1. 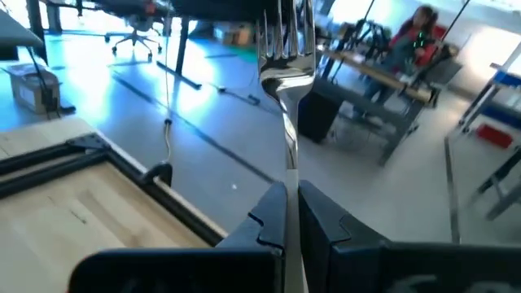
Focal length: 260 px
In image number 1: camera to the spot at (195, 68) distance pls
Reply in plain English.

From where the picture was taken, the spot at (195, 68) is about 3.65 m away.

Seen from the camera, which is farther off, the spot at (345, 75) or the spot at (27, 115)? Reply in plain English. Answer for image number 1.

Of the spot at (345, 75) and the spot at (27, 115), the more distant from the viewpoint is the spot at (345, 75).

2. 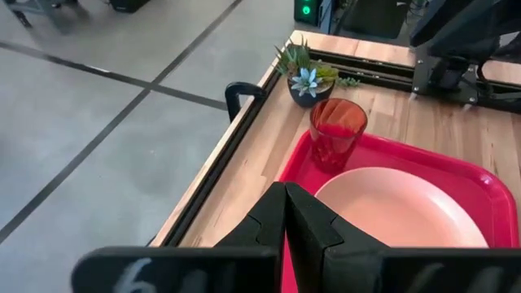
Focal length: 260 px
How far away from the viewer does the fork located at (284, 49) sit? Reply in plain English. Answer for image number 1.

The fork located at (284, 49) sits 0.12 m from the camera.

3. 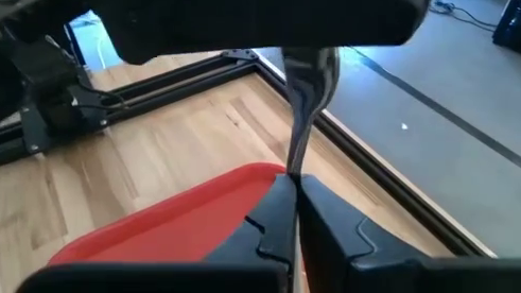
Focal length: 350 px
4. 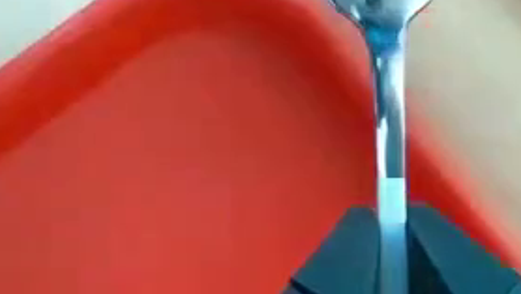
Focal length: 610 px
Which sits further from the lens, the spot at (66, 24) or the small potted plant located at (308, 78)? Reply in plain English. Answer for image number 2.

As for the small potted plant located at (308, 78) and the spot at (66, 24), the farther away is the spot at (66, 24).

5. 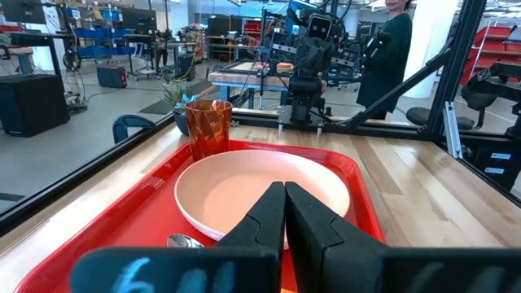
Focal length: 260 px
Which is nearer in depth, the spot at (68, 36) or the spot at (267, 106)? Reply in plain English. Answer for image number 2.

Looking at the spot at (68, 36) and the spot at (267, 106), the camera sits closer to the spot at (267, 106).

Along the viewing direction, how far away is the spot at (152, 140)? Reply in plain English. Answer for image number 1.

The distance from the camera to the spot at (152, 140) comes out to 2.10 m.

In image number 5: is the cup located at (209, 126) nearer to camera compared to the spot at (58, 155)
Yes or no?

Yes

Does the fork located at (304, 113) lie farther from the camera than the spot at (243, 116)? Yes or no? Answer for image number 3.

No

